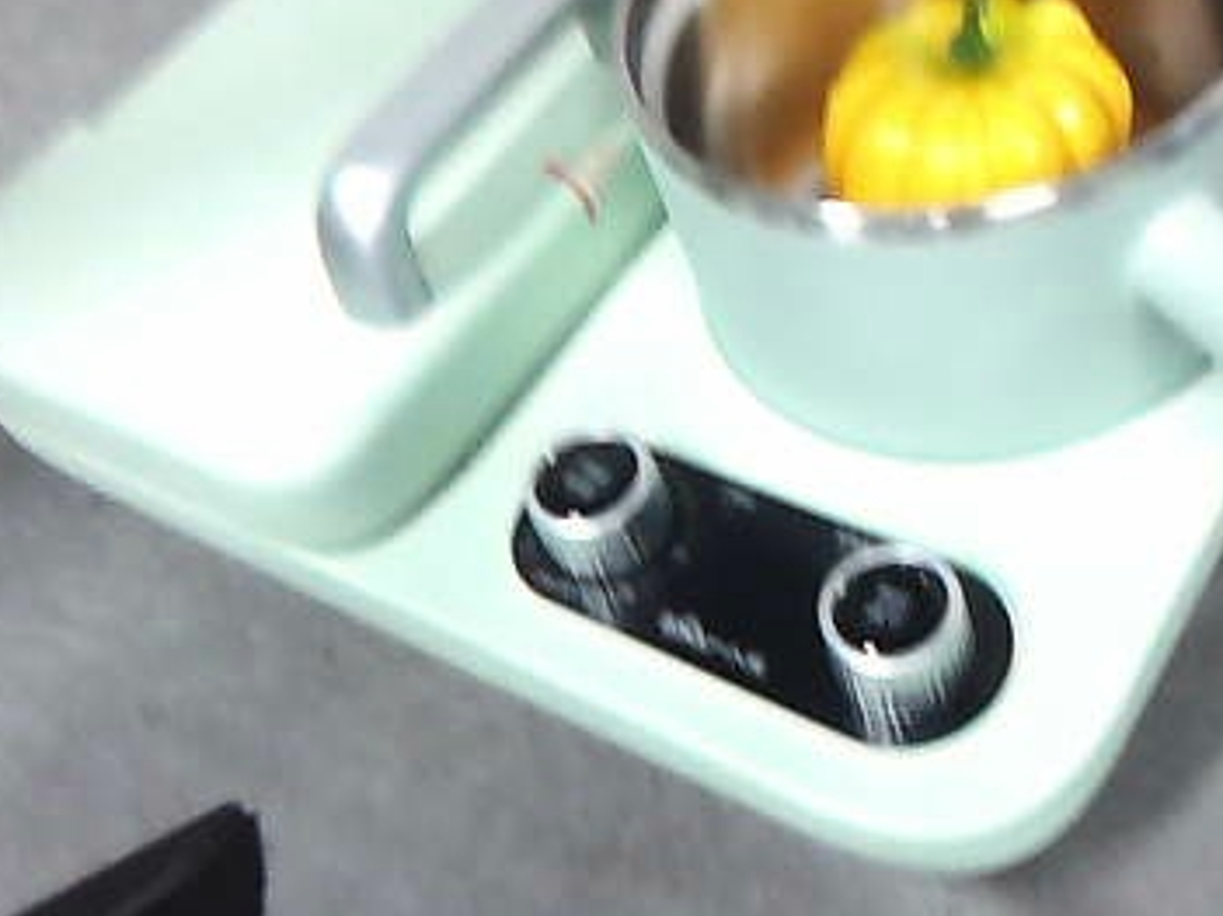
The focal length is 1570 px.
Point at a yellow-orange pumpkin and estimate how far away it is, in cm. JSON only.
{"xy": [977, 102], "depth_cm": 38.9}
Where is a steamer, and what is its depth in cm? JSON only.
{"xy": [970, 311], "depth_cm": 34.5}
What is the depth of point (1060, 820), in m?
0.344
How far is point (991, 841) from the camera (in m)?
0.337
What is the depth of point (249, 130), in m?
0.463
